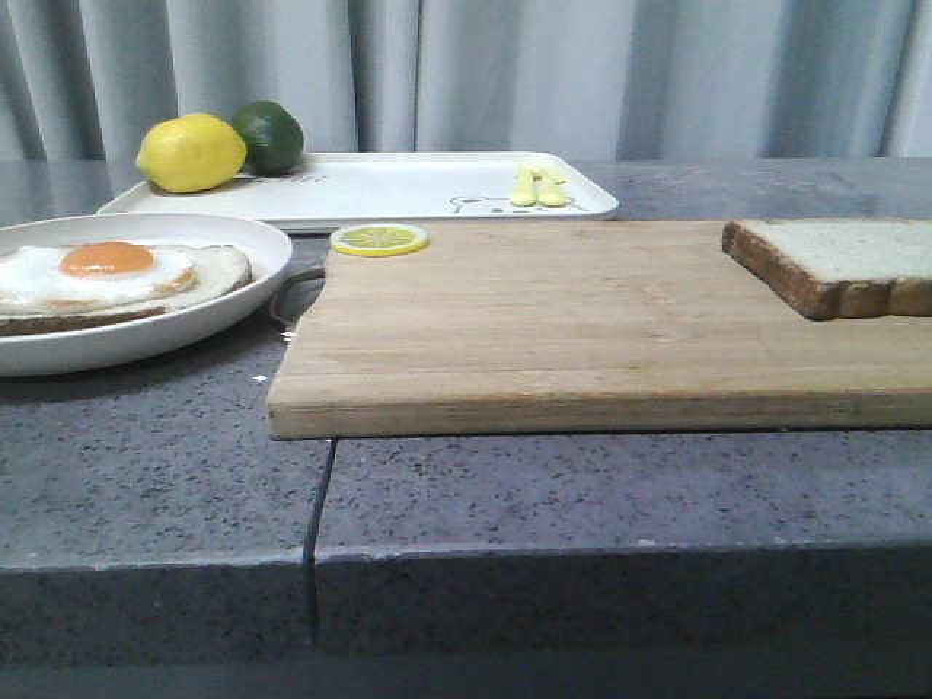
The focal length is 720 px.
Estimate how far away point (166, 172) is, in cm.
58.3
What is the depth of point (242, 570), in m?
0.20
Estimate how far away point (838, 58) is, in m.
0.82
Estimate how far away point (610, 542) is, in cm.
20.9
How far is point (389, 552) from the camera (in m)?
0.21
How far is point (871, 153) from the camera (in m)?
0.82
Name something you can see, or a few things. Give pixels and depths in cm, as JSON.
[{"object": "yellow lemon", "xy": [182, 153], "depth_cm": 58.3}, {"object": "grey pleated curtain", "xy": [82, 80], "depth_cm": 85.2}, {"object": "fried egg", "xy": [76, 274], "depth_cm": 33.9}, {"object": "green lime", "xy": [273, 139], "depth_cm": 65.0}]
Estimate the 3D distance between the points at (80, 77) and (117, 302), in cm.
67.4
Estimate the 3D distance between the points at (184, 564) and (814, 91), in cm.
89.8
